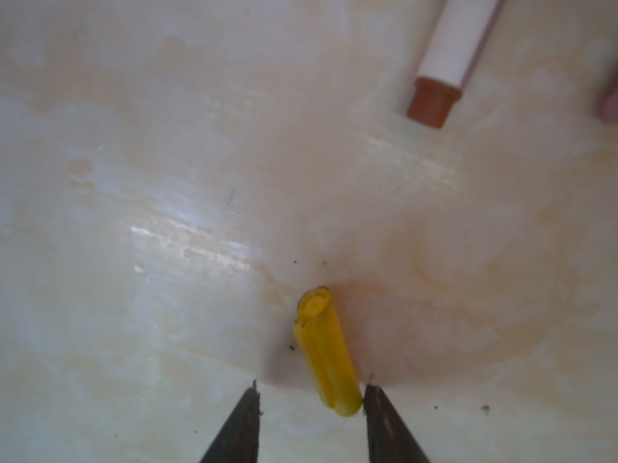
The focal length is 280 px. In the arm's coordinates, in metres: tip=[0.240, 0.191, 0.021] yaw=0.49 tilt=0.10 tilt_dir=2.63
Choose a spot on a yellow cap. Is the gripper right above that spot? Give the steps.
Yellow cap: pixel (317, 329)
Where the gripper would land: (309, 377)
Error right in the picture ~ 0.003 m
Error up in the picture ~ 0.027 m
Picture right, in the arm's axes = (cos(yaw), sin(yaw)) = (cos(0.49), sin(0.49)) = (0.882, 0.471)
Picture up, in the arm's axes = (-sin(yaw), cos(yaw)) = (-0.471, 0.882)
Move = error right * picture right + error up * picture up = 0.003 * (0.882, 0.471) + 0.027 * (-0.471, 0.882) = (-0.010, 0.025) m
New position = tip + move = (0.240, 0.191) + (-0.010, 0.025) = (0.230, 0.216) m
Distance to move = sqrt((-0.010)**2 + 0.025**2) = 0.027 m
Lined up (within 0.02 m)? 0.027 >= 0.02, so no
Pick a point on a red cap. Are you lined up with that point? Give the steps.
Red cap: pixel (435, 97)
Where the gripper would land: (309, 377)
Error right in the picture ~ 0.028 m
Error up in the picture ~ 0.086 m
Picture right, in the arm's axes = (cos(yaw), sin(yaw)) = (cos(0.49), sin(0.49)) = (0.882, 0.471)
Picture up, in the arm's axes = (-sin(yaw), cos(yaw)) = (-0.471, 0.882)
Move = error right * picture right + error up * picture up = 0.028 * (0.882, 0.471) + 0.086 * (-0.471, 0.882) = (-0.016, 0.089) m
New position = tip + move = (0.240, 0.191) + (-0.016, 0.089) = (0.224, 0.280) m
Distance to move = sqrt((-0.016)**2 + 0.089**2) = 0.090 m
Lined up (within 0.02 m)? 0.090 >= 0.02, so no
